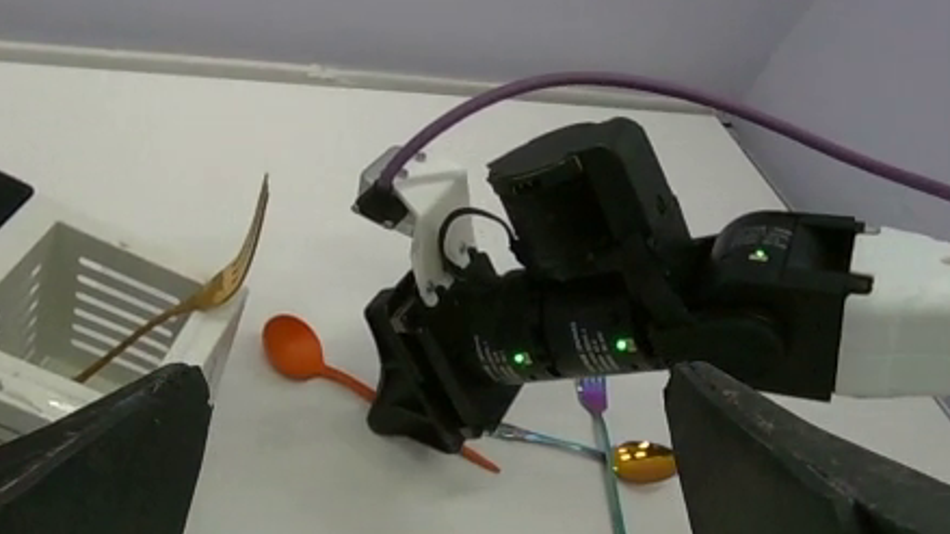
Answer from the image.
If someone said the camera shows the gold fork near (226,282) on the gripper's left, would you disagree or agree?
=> agree
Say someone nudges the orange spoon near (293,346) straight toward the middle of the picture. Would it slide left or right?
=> right
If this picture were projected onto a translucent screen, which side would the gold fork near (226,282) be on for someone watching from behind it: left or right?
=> right
